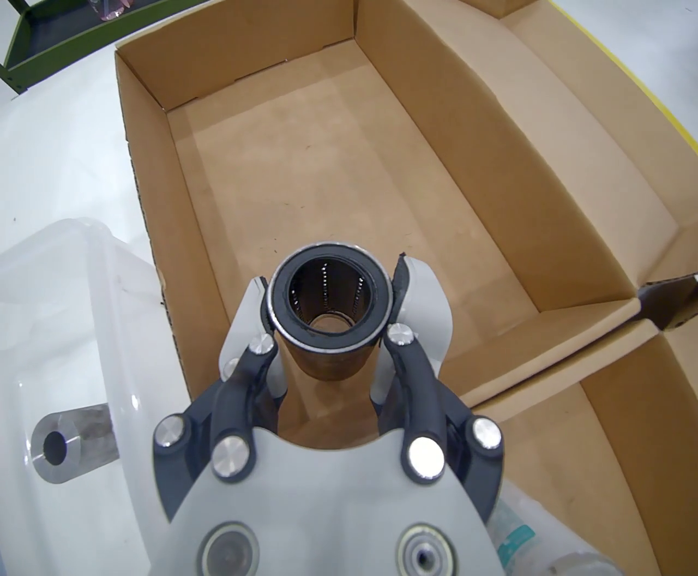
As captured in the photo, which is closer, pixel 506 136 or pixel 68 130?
pixel 506 136

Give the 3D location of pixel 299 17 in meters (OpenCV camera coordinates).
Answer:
(-0.039, -0.230, 0.216)

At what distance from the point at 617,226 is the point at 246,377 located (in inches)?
7.36

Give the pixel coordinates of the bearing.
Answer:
[330, 304]

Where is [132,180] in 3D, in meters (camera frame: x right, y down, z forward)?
(-0.192, -0.088, 0.227)

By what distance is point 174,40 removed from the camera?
19.1 cm

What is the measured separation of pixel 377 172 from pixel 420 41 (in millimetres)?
94

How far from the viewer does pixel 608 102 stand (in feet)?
0.760

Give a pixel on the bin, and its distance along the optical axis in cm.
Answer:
(66, 304), 17.0 cm

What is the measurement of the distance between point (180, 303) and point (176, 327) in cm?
1.7

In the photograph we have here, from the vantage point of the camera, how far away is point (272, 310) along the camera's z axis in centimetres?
10.2

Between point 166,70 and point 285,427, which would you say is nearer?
point 285,427

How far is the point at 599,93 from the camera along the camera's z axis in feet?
0.773

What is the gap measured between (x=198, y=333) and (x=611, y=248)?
21.5 cm

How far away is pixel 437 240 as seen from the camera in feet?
0.627

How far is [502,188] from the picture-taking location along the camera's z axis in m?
0.164

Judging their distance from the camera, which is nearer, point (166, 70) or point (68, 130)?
point (166, 70)

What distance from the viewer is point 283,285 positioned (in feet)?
0.353

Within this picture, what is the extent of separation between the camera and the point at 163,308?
0.417 feet
